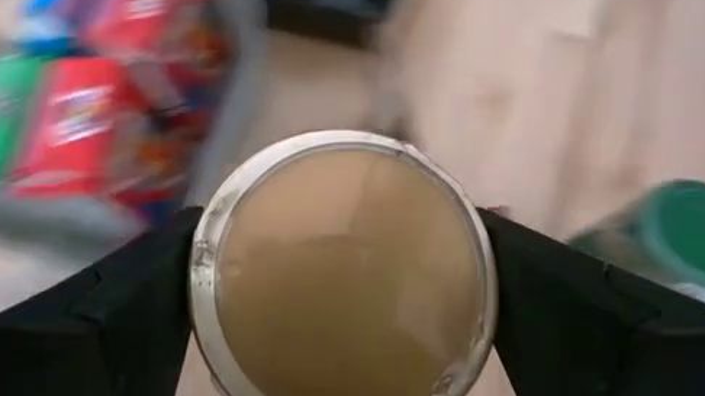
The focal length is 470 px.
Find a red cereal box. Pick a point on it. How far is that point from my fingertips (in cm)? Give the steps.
Where the fingertips would meet: at (337, 233), depth ≈ 11.0 cm
Red cereal box: at (97, 160), depth ≈ 21.2 cm
Ahead = object depth - fingertip depth = 21.2 - 11.0 = 10.2 cm
Right of the fingertips ≈ -9.9 cm
Down from the fingertips ≈ -1.5 cm
Straight-line distance = √(ahead² + right² + down²) = √(10.2² + (-9.9)² + (-1.5)²) = 14.3 cm
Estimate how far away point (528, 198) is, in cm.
30.9
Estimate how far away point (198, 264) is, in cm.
8.9
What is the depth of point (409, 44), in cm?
37.0
